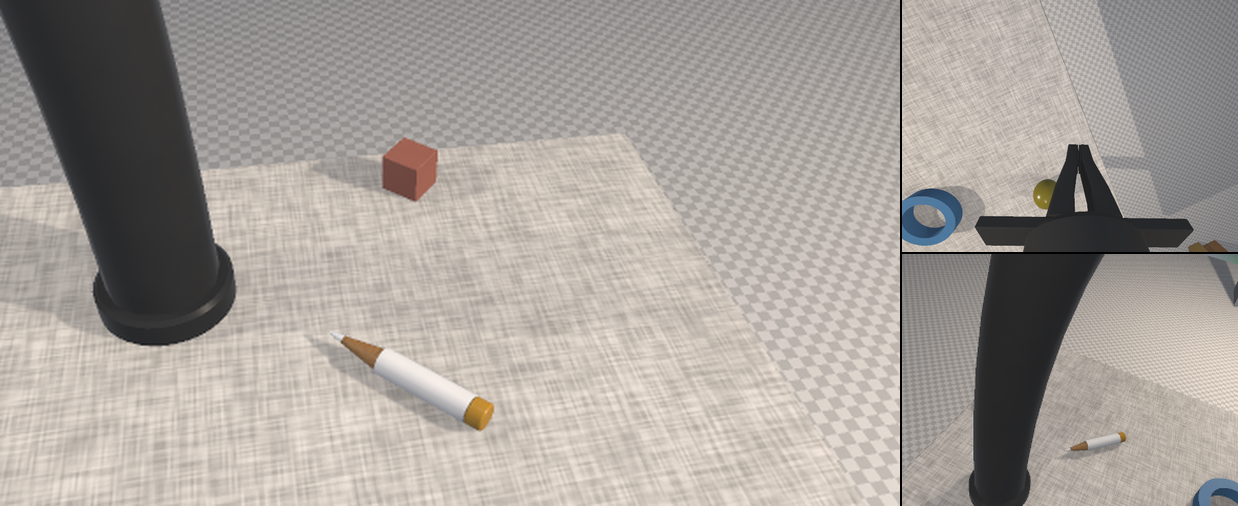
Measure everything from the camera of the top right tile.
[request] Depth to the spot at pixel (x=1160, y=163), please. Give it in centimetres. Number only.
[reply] 133.3
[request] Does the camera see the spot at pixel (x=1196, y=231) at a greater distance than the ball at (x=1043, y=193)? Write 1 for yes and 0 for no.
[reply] 1
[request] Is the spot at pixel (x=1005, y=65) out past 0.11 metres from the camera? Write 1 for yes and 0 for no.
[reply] 1
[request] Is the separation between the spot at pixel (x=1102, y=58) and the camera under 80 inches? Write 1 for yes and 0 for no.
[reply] 1
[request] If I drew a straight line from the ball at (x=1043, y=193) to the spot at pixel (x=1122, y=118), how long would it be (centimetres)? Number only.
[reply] 106.7
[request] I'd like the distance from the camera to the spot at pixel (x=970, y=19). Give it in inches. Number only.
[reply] 9.8
